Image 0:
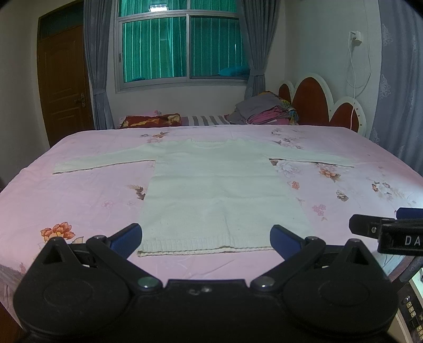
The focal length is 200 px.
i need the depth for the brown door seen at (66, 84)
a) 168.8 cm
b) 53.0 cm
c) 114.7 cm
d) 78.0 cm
a
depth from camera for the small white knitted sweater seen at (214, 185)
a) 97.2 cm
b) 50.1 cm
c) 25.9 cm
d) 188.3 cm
b
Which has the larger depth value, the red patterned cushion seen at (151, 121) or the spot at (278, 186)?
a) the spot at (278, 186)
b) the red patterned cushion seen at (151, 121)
b
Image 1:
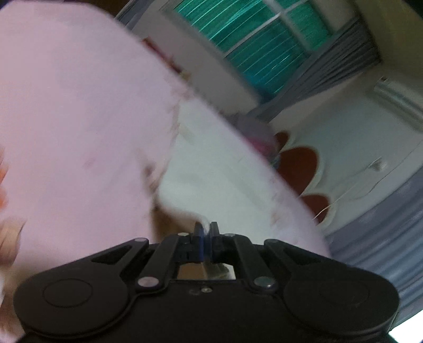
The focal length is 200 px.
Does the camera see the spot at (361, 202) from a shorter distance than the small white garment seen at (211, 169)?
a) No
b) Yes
a
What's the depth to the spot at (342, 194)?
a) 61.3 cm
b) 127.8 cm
b
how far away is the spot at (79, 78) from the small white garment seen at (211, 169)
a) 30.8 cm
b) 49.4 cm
a
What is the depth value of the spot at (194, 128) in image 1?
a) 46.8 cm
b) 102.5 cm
a
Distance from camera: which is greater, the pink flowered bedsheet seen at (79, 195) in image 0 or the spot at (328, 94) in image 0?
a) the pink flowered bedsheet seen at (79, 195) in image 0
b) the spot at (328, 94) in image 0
b
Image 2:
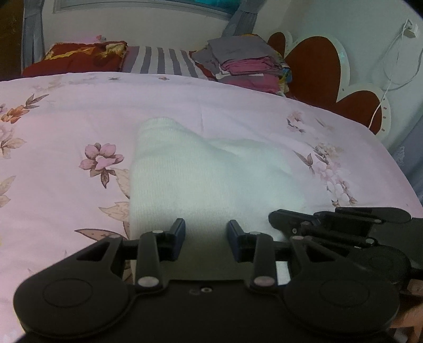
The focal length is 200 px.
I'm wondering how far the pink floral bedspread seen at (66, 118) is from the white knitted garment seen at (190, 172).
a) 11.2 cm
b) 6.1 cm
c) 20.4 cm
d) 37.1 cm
c
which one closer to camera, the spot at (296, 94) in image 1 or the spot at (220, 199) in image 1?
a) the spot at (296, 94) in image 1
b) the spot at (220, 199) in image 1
b
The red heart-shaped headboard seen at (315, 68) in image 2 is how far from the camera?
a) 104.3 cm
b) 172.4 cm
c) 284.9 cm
a
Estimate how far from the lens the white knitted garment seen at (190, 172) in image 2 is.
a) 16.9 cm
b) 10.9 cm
a
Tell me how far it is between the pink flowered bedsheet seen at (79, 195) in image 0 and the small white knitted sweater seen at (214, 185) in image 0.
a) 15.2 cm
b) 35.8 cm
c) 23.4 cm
b
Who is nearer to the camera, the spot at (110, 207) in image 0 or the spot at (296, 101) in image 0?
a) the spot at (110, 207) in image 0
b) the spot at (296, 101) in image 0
a
